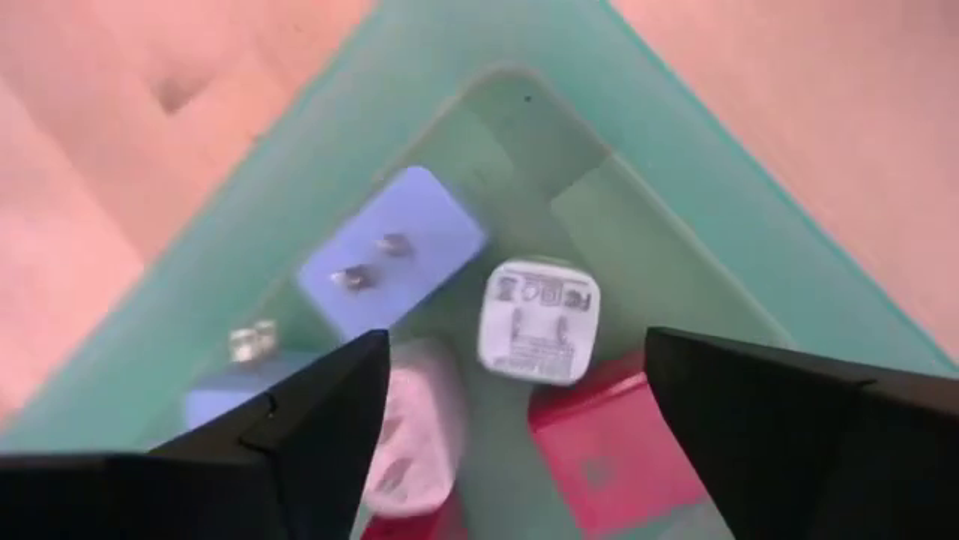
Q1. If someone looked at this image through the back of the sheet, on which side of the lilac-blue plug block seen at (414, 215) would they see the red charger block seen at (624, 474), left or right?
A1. Left.

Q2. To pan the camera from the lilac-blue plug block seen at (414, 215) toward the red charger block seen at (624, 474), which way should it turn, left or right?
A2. Right.

